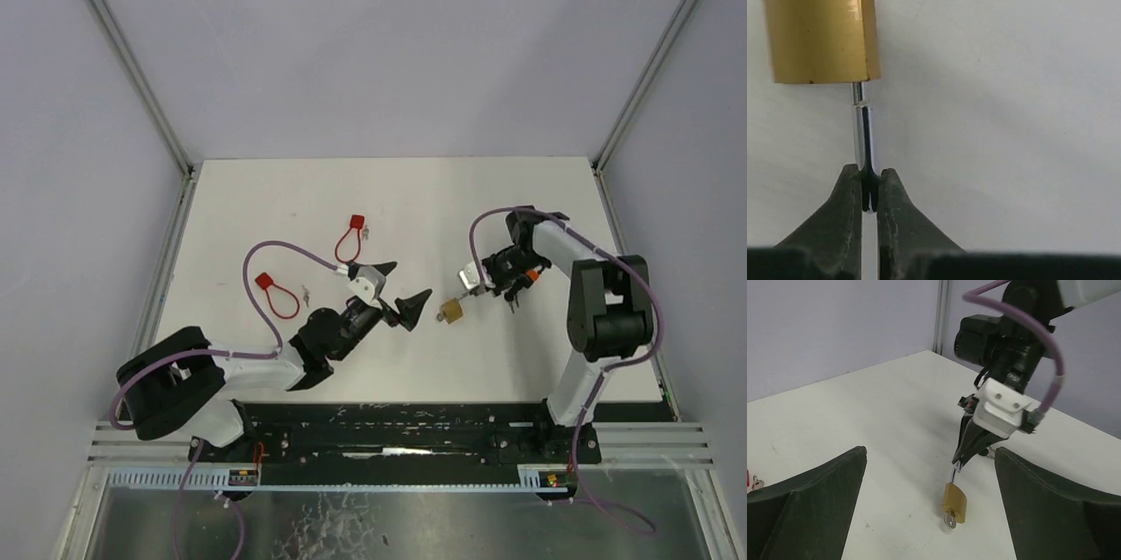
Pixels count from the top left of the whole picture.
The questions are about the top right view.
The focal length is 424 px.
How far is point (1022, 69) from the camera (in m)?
0.211
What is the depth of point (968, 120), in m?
0.207
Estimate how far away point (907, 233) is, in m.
0.087
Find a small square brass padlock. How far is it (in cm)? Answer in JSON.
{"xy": [822, 22], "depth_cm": 14.6}
